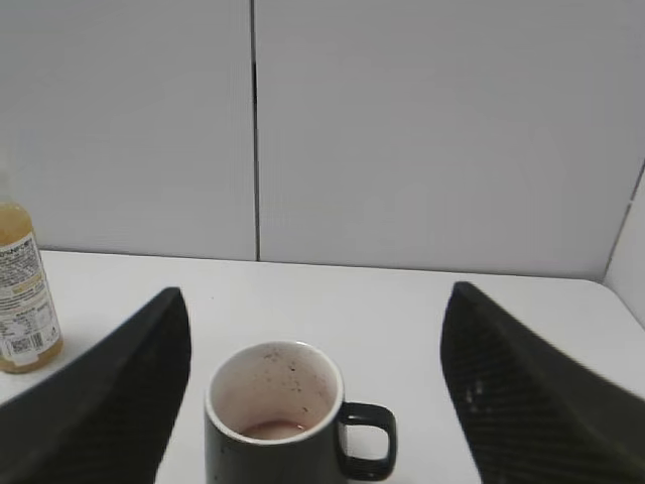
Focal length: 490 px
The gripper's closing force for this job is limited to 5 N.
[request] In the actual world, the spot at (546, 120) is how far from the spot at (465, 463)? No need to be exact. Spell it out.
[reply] three hundred nineteen millimetres
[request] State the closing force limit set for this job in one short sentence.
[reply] The closing force limit is 5 N.
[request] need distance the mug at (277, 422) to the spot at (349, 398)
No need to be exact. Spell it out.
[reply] sixty-nine millimetres
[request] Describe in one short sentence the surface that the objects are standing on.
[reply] The objects are standing on a plain white tabletop.
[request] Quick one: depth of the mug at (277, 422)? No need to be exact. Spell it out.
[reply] three hundred forty-seven millimetres
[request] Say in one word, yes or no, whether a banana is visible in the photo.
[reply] No
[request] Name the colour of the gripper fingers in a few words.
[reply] Black or very dark grey.
